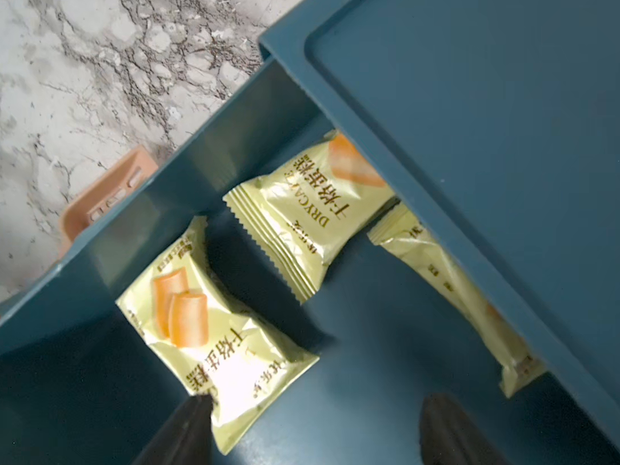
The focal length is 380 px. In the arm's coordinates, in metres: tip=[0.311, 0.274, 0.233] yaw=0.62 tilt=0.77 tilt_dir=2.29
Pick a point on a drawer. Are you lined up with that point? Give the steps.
Drawer: at (379, 366)
Spot straight below the gripper: (324, 384)
Error right in the picture ≈ 0.023 m
Error up in the picture ≈ 0.008 m
Picture right, in the arm's axes = (cos(yaw), sin(yaw)) = (cos(0.62), sin(0.62)) = (0.814, 0.581)
Picture up, in the arm's axes = (-sin(yaw), cos(yaw)) = (-0.581, 0.814)
Move = error right * picture right + error up * picture up = 0.023 * (0.814, 0.581) + 0.008 * (-0.581, 0.814) = (0.014, 0.020) m
Target = tip + move = (0.311, 0.274) + (0.014, 0.020) = (0.325, 0.294) m
Distance to move = sqrt(0.014^2 + 0.020^2) = 0.024 m
Lined up (within 0.02 m)? 0.024 >= 0.02, so no
